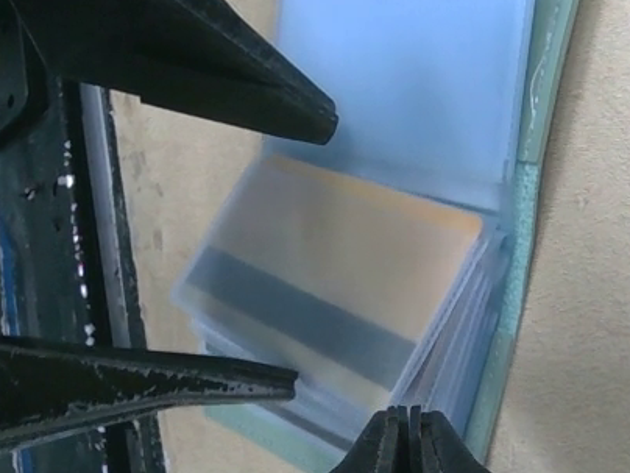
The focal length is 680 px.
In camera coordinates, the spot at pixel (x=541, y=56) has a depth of 15.9 centimetres.
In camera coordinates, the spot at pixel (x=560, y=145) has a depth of 16.3 centimetres.
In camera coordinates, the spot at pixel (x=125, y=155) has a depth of 30.2 centimetres.
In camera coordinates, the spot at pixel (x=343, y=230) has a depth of 18.9 centimetres.
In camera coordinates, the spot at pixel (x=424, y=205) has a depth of 17.3 centimetres.
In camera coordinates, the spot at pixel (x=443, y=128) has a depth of 17.3 centimetres.
